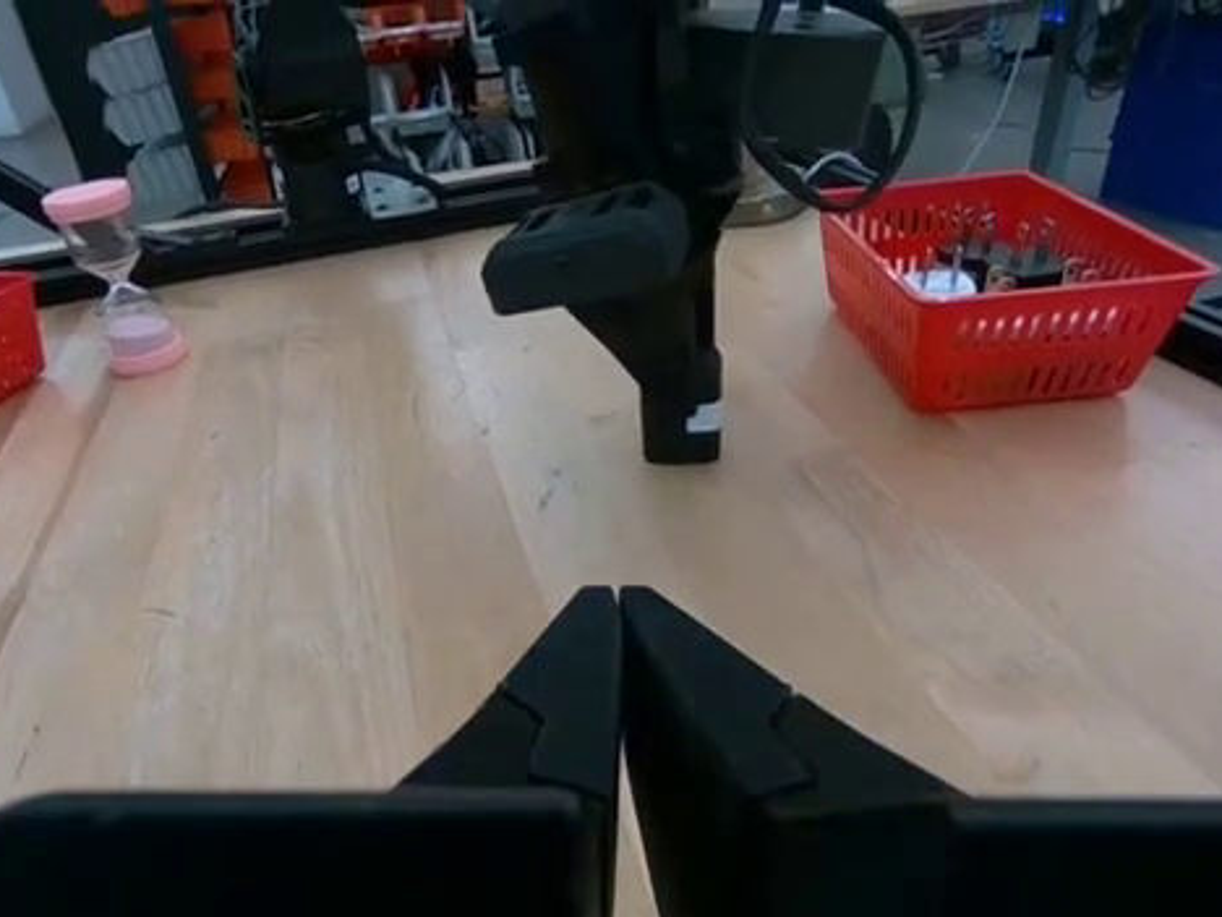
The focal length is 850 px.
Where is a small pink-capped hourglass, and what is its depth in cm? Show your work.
Location: (90, 207)
Edges: (82, 183), (149, 373)
Span in pixels = sqrt((149 - 82)**2 + (373 - 183)**2) = 201 px
Actual span ~ 10.4 cm
Distance = focal length * actual span / span in pixels = 850 * 10.4 / 201 = 44.0 cm
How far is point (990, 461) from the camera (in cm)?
32.5
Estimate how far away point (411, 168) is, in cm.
64.9
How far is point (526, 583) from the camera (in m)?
0.295
